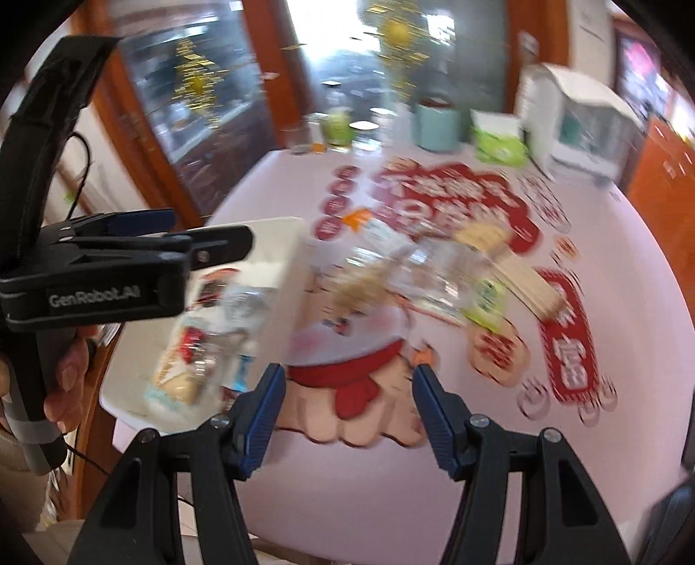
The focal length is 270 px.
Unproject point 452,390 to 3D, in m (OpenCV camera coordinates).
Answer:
(0.116, 0.117, 0.259)

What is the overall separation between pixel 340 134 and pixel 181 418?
0.69 metres

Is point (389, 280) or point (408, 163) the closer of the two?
point (389, 280)

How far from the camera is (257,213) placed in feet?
1.75

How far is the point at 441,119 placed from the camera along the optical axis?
51.9cm

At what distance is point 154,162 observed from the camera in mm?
849

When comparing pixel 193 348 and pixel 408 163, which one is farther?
pixel 408 163

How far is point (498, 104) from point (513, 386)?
2.373ft

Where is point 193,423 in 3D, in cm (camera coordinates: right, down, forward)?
(-20.0, 17.8, 26.7)

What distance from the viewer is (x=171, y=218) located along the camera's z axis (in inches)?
6.56

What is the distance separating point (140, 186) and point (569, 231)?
1506 mm

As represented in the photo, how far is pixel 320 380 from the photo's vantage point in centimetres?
29.1

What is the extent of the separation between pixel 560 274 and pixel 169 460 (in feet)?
1.58

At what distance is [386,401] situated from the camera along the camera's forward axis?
0.26 m

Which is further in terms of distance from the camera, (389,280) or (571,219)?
(571,219)

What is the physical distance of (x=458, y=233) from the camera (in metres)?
0.36

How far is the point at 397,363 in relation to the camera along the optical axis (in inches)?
11.43
